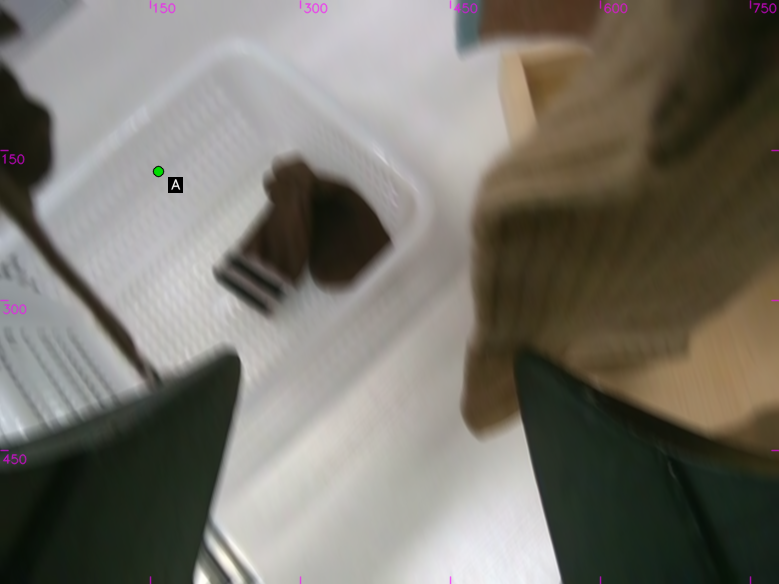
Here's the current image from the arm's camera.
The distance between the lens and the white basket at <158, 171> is 0.44 m.
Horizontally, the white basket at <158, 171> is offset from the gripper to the left.
